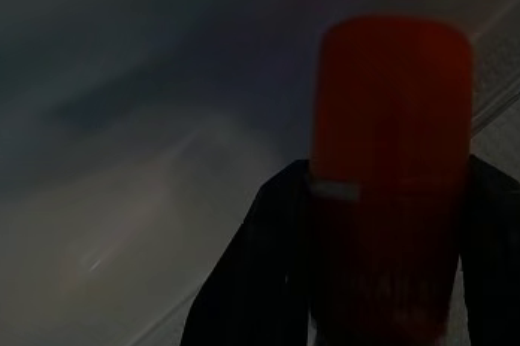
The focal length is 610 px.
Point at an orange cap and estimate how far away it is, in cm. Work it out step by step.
Pixel: (393, 90)
Edges: (386, 190), (402, 18)
Apparent size = sqrt((402 - 386)**2 + (190 - 18)**2) = 173 px
Physical size ~ 2.6 cm
Depth = focal length * physical size / apparent size = 610 * 2.6 / 173 = 9.2 cm
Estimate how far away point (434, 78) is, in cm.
9.0
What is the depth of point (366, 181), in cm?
8.7
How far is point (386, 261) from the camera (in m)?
0.087
